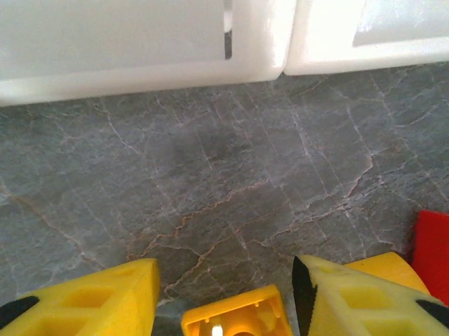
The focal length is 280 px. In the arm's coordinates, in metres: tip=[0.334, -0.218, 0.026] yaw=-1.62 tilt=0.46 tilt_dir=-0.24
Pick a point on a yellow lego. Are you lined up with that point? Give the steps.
Yellow lego: pixel (235, 315)
Where the gripper would land: (221, 258)
Gap right in the image ≈ 0.004 m
Gap up in the image ≈ -0.012 m
Image right, in the arm's axes = (cos(yaw), sin(yaw)) = (cos(-1.62), sin(-1.62)) = (-0.049, -0.999)
Image up, in the arm's axes = (-sin(yaw), cos(yaw)) = (0.999, -0.049)
Move = gap right * image right + gap up * image up = 0.004 * (-0.049, -0.999) + (-0.012) * (0.999, -0.049) = (-0.012, -0.003) m
Target = tip + move = (0.334, -0.218) + (-0.012, -0.003) = (0.322, -0.221) m
Length of the move = sqrt((-0.012)^2 + (-0.003)^2) = 0.012 m
Lined up (within 0.02 m)? 0.012 < 0.02, so yes
